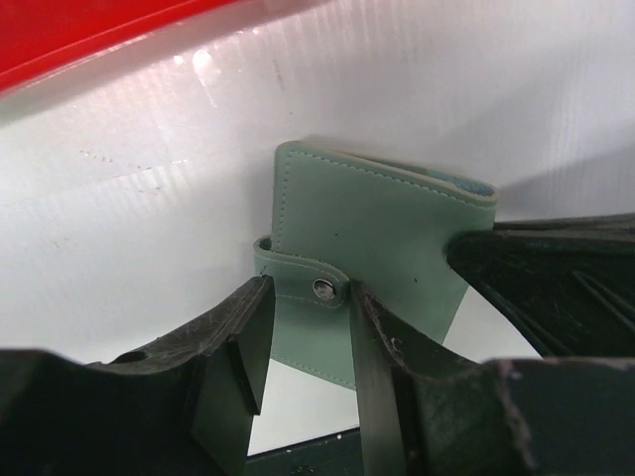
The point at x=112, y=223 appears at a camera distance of 6.1 in.
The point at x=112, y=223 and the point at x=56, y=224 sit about 0.9 in from each other.
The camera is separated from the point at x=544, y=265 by 4.2 in.
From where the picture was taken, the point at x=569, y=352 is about 4.3 in away.
